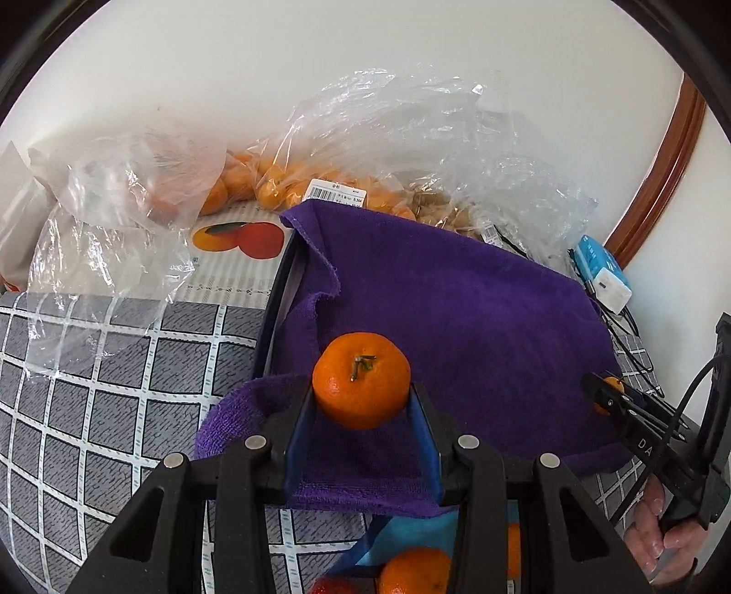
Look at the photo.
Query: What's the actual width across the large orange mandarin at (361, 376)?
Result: 3.6 cm
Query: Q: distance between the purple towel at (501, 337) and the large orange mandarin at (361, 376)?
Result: 17.0 cm
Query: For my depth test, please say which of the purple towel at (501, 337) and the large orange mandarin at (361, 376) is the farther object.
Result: the purple towel
